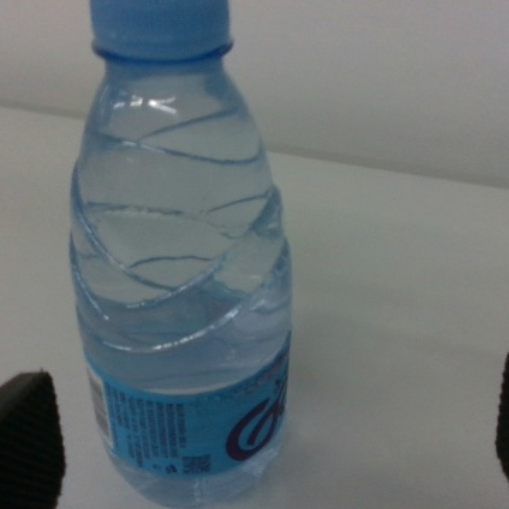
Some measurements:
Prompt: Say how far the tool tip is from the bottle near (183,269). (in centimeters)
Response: About 6.9 centimeters straight-line.

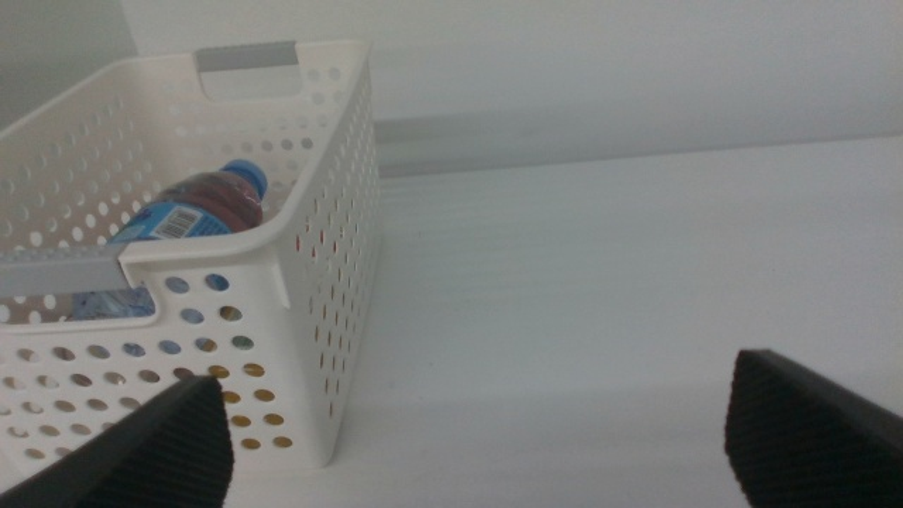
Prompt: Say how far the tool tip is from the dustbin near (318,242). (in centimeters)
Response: About 17.7 centimeters straight-line.

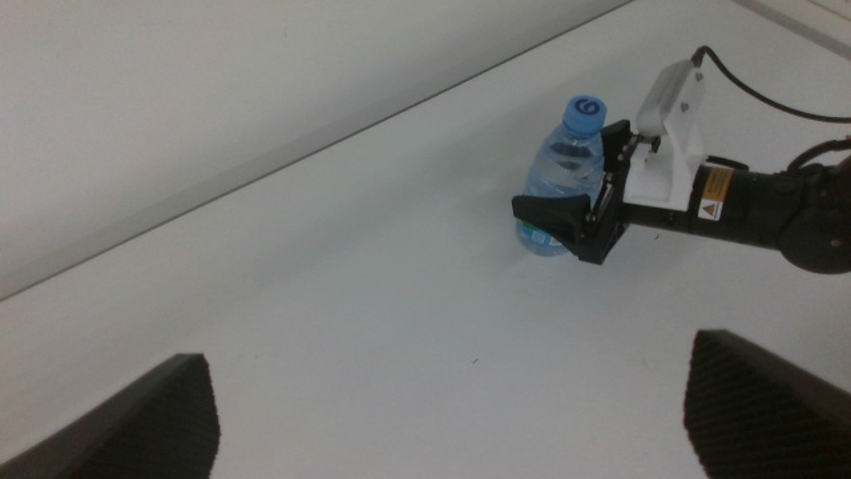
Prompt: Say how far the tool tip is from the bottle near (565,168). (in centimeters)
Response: About 40.4 centimeters straight-line.

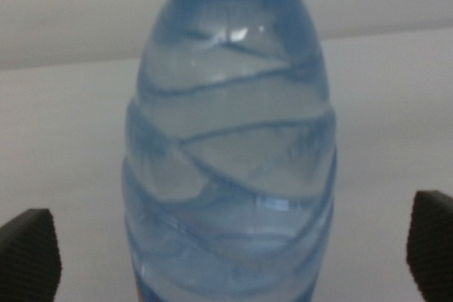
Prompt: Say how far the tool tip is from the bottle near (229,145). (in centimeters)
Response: About 16.1 centimeters straight-line.

